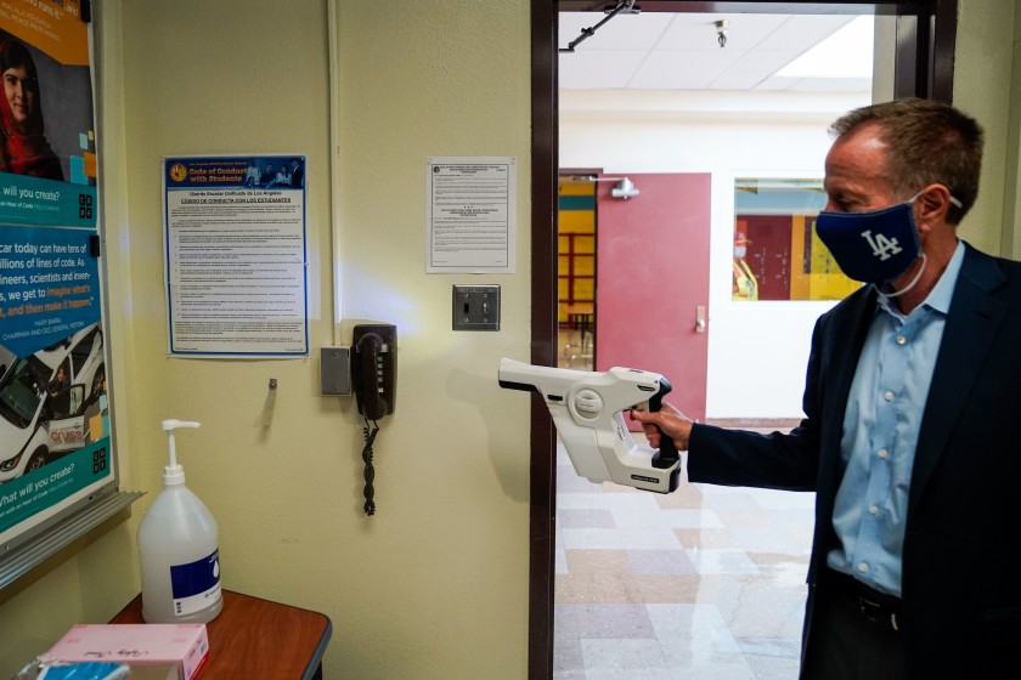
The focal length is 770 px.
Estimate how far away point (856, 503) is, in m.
1.273
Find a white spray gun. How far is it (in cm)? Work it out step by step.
Location: (602, 420)
Edge pixels: (502, 358), (677, 479)
Apparent size = √((677 − 502)² + (479 − 358)²) = 213 px
True size ≈ 38.6 cm
Depth = focal length × true size ÷ apparent size = 770 × 38.6 ÷ 213 = 139.5 cm
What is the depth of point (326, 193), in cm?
159.9
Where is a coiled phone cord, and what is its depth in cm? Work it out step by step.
Location: (368, 466)
Edge pixels: (367, 418), (370, 515)
Apparent size = √((370 − 367)² + (515 − 418)²) = 97 px
True size ≈ 20.6 cm
Depth = focal length × true size ÷ apparent size = 770 × 20.6 ÷ 97 = 163.5 cm
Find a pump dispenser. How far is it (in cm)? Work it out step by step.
Location: (180, 549)
Edge pixels: (173, 420), (182, 622)
Apparent size = √((182 − 173)² + (622 − 420)²) = 202 px
True size ≈ 35.2 cm
Depth = focal length × true size ÷ apparent size = 770 × 35.2 ÷ 202 = 134.2 cm
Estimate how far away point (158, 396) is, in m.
1.659
